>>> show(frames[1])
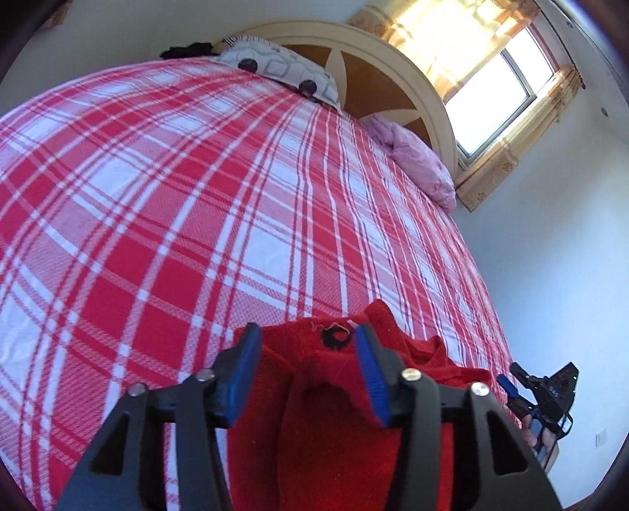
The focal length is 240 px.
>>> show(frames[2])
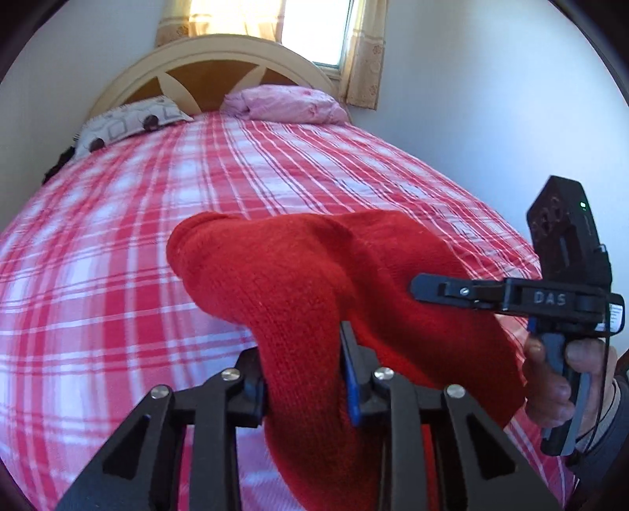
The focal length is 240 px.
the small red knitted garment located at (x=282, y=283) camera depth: 112 millimeters
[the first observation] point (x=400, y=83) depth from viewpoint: 1040 millimeters
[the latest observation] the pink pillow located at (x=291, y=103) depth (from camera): 953 millimeters
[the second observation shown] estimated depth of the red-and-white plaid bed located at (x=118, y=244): 251 millimeters
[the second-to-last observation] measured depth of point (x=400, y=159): 953 millimeters
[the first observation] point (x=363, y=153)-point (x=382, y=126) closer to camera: Point (x=363, y=153)
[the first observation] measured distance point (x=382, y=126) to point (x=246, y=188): 1119 millimeters
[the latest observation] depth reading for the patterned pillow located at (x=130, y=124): 709 millimeters
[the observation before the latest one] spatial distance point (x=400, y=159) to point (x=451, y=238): 418 millimeters
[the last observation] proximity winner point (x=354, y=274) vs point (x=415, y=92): Point (x=354, y=274)
